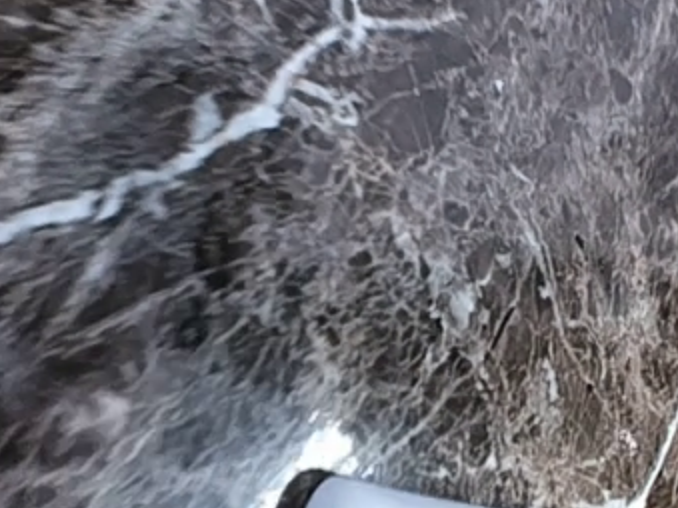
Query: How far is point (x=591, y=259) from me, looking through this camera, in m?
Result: Close to 0.246 m.
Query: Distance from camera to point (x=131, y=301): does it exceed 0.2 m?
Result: no
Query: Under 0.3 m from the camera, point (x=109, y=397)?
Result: yes
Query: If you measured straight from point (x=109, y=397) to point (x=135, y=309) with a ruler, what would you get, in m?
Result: I'd say 0.022 m.
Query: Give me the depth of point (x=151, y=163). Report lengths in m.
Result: The camera is 0.160 m from point (x=151, y=163).
